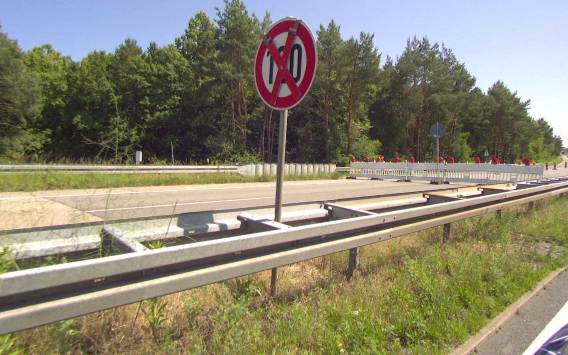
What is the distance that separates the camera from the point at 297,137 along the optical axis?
45.0 metres

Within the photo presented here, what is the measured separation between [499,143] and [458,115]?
23.0 meters

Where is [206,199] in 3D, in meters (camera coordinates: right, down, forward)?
(-2.07, 0.57, 9.95)

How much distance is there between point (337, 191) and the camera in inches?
529

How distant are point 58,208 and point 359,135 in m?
36.7

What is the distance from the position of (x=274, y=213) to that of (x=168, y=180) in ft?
29.8

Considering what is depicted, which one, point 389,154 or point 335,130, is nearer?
point 335,130

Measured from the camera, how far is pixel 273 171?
20.4m

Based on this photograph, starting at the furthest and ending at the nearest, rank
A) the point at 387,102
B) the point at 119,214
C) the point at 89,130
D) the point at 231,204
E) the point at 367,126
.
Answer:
the point at 387,102
the point at 367,126
the point at 89,130
the point at 231,204
the point at 119,214

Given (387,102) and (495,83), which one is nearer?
(387,102)

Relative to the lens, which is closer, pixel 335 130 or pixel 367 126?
pixel 335 130

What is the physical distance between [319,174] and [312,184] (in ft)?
18.7

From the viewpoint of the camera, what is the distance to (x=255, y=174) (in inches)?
763

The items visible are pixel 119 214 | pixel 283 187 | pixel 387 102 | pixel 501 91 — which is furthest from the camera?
pixel 501 91

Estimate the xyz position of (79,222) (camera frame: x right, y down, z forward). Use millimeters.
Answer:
(-3451, 733, 6099)

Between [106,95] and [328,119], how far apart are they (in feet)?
76.4

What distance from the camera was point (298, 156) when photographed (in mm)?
40299

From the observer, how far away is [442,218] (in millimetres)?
5150

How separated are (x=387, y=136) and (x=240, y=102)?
2298cm

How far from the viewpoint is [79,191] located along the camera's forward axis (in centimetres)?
1180

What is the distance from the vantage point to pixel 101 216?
6707 millimetres

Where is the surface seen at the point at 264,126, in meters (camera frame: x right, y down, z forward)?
(-2.07, -5.05, 38.61)

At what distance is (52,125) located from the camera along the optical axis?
39171 millimetres
